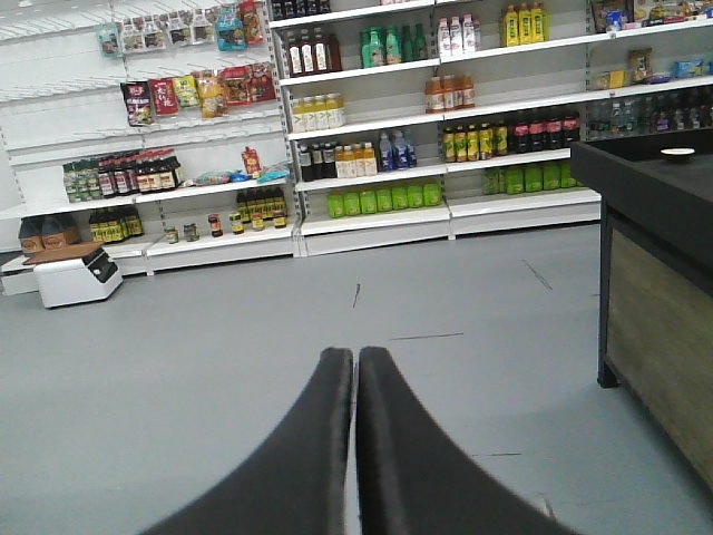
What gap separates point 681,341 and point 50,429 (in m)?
1.883

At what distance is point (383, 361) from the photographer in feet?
0.349

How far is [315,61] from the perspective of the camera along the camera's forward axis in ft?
9.907

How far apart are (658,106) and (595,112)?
0.327 meters

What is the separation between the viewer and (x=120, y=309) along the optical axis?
286.1cm

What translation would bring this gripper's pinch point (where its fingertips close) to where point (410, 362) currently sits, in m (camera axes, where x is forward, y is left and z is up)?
(1.840, -0.200, -0.364)

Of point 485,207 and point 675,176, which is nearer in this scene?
point 675,176

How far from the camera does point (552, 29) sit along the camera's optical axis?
124.84 inches

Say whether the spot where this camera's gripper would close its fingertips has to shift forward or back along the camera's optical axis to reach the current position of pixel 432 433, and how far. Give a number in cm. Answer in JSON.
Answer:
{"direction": "back", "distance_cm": 3.7}

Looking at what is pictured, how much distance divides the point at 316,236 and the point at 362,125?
69.4 centimetres

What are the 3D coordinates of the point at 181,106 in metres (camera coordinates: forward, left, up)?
(3.358, 1.052, 0.887)

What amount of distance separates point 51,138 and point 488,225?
2.759 meters

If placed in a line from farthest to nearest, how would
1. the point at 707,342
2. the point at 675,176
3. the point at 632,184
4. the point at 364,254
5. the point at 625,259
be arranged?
the point at 364,254, the point at 625,259, the point at 675,176, the point at 632,184, the point at 707,342

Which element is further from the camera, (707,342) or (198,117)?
(198,117)

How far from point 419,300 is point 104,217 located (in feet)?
7.128

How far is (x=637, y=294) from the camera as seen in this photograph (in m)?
1.374

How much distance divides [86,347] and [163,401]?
75.0cm

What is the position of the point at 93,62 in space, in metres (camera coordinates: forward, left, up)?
(3.330, 1.567, 1.138)

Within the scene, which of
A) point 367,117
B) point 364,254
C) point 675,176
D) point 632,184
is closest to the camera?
point 632,184

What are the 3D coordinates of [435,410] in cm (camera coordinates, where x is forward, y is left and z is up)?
(167.4, -24.4, -48.1)

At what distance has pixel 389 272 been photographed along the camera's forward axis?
2.833m

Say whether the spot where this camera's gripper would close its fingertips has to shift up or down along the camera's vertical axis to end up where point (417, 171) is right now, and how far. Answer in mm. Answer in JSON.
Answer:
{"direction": "up", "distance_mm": 498}

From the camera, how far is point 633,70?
3.161 metres

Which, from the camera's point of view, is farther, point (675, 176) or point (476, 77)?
point (476, 77)

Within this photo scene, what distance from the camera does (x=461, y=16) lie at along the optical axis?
296.9 cm

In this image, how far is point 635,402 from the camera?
62.57 inches

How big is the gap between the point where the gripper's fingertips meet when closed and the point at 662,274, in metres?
1.310
